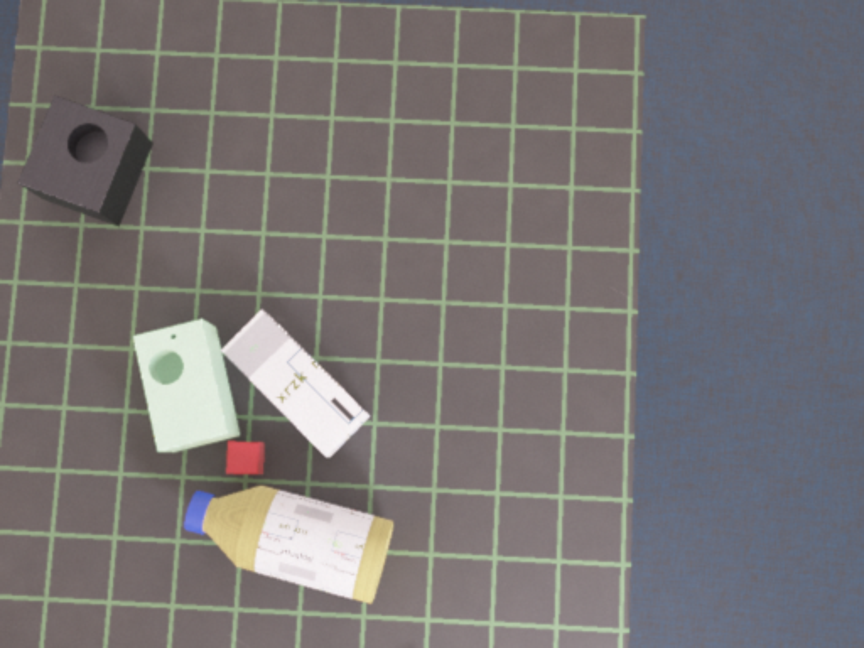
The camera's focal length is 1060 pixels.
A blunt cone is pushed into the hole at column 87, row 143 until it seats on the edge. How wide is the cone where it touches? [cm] roughly 3 centimeters
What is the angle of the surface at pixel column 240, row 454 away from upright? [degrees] roughly 90°
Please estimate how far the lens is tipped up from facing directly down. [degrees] roughly 8°
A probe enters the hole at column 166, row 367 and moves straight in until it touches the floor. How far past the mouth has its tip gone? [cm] roughly 2 centimeters
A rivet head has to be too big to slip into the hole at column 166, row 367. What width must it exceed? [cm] roughly 3 centimeters
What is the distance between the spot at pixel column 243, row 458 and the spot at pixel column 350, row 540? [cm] roughly 11 centimeters
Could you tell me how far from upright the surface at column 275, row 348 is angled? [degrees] roughly 90°
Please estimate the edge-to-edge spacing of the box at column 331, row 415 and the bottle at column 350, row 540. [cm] roughly 3 centimeters
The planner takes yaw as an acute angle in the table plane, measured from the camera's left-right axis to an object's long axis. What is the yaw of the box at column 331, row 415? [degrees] roughly 45°
